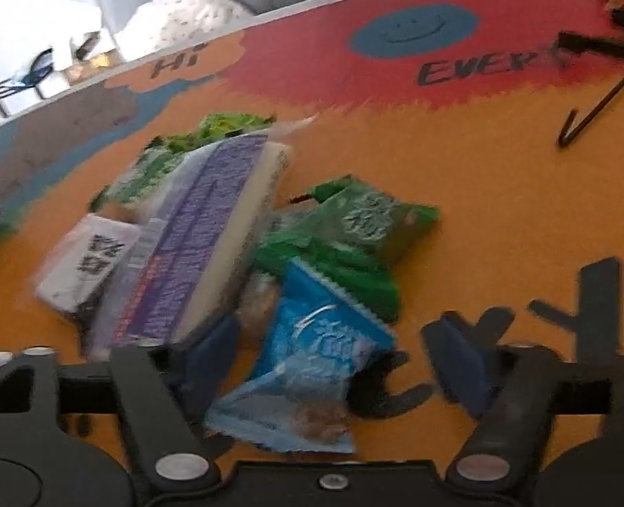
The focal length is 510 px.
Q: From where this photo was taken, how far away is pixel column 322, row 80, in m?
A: Approximately 0.325m
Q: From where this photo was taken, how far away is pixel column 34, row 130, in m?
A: Approximately 0.455m
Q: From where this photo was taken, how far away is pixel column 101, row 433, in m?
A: Approximately 0.167m
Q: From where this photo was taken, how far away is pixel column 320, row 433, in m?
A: Approximately 0.146m
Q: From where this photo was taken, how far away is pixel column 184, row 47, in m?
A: Approximately 0.466m
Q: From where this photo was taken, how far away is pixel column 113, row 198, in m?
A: Approximately 0.259m
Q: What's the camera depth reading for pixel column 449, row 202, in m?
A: Approximately 0.213m
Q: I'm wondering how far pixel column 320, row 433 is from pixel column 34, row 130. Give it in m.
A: Approximately 0.454m
